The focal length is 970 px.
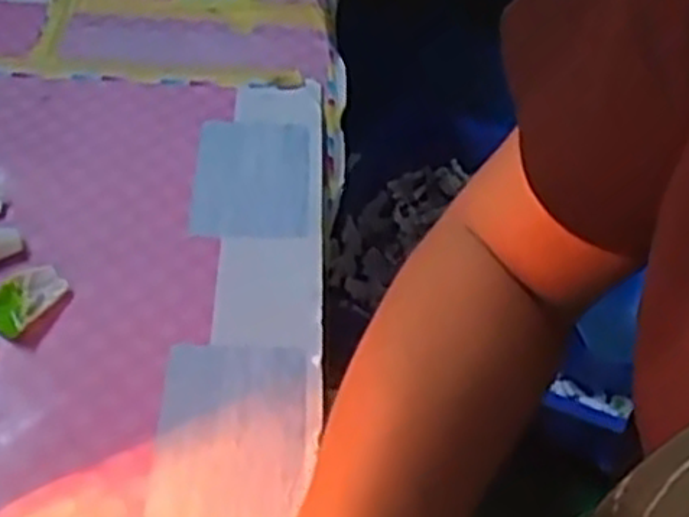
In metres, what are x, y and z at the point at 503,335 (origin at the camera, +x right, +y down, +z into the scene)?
(0.060, 0.029, 0.370)

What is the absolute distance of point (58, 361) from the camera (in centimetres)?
48.1

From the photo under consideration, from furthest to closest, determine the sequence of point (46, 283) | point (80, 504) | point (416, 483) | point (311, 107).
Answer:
point (311, 107)
point (46, 283)
point (80, 504)
point (416, 483)

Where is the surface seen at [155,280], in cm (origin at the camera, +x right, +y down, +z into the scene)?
(-10.3, 1.2, 52.9)

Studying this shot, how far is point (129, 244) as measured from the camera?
1.789 ft

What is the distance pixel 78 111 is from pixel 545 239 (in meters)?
0.377

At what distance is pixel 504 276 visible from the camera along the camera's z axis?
381 mm

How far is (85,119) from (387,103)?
66.4 centimetres

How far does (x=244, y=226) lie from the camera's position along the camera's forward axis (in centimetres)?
56.6

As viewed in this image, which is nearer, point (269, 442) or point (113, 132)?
point (269, 442)

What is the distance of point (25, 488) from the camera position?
428mm

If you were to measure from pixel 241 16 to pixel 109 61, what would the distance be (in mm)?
120

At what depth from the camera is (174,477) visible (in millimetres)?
438

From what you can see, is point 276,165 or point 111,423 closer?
point 111,423

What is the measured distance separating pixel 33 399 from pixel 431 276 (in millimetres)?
207

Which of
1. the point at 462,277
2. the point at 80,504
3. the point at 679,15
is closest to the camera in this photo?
the point at 679,15

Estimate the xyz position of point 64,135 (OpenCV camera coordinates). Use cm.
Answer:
(-17.6, -7.8, 61.0)

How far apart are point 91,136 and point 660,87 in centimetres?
41.3

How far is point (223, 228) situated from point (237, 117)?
0.354 feet

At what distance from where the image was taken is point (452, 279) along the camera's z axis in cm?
38.3

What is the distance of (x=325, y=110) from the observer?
0.660m

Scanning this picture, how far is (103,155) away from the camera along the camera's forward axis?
1.954 feet

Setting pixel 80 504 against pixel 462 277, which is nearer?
pixel 462 277
